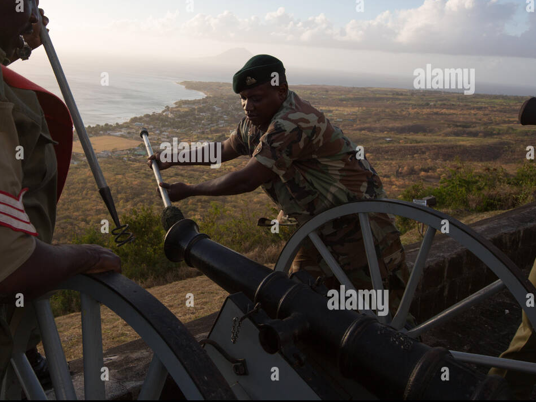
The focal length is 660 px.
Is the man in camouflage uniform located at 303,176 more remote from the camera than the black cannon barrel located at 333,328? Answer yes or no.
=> Yes.
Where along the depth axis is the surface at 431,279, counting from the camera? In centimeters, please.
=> 347.5 centimeters.
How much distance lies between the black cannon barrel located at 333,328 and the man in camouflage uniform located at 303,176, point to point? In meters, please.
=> 1.035 meters.
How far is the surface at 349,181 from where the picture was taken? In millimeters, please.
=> 2867 millimeters.
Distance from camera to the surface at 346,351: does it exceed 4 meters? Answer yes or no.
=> No.
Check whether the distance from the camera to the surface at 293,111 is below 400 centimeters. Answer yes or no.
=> Yes.
